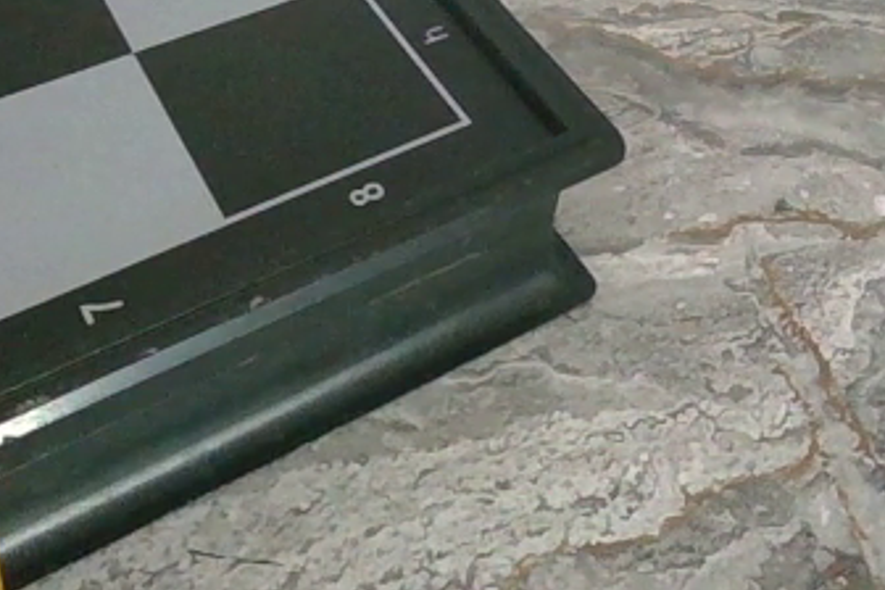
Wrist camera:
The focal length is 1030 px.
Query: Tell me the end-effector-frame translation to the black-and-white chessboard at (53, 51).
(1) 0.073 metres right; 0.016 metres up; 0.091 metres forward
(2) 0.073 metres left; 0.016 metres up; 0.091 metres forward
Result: 2
